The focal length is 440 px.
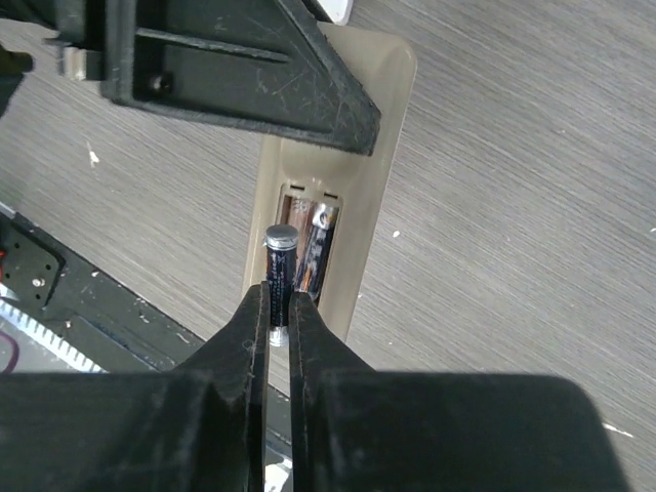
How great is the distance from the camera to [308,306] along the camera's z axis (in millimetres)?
122

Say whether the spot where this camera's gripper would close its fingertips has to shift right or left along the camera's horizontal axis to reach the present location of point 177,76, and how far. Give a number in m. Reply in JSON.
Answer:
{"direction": "left", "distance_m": 0.034}

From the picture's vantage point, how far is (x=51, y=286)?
0.428m

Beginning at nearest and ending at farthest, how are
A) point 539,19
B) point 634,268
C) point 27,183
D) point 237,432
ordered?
1. point 237,432
2. point 539,19
3. point 634,268
4. point 27,183

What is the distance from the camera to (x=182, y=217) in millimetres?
387

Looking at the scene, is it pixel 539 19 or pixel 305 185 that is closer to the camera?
pixel 305 185

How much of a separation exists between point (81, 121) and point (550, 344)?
43.8 cm

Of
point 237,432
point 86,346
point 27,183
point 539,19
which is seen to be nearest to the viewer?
point 237,432

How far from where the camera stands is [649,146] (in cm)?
31.0

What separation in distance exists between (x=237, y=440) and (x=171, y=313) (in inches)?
15.62

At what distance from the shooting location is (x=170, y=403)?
3.2cm

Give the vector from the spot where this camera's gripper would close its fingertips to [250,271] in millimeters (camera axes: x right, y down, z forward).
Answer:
(-16, -7, 31)

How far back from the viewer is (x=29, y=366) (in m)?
0.474

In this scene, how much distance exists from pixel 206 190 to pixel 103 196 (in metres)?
0.107

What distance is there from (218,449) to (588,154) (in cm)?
34.0

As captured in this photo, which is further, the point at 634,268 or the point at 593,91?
the point at 634,268

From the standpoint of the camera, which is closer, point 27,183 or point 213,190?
point 213,190

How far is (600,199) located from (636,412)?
17.6 centimetres

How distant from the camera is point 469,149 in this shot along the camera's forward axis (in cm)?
32.9

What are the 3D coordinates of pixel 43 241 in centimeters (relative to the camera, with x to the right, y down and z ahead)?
(-28.8, -0.5, 42.3)

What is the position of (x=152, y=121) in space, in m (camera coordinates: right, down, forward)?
(-0.150, -0.106, 0.366)

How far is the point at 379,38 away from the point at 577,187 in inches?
9.50

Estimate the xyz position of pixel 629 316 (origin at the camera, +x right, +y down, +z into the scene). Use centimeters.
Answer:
(22.2, 5.2, 34.5)

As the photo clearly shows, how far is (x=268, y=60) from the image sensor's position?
0.456 feet

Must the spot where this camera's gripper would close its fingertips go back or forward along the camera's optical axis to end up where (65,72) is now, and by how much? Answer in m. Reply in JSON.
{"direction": "back", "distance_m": 0.019}

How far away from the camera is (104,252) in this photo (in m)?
0.414

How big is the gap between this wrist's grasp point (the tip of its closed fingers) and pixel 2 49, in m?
0.187
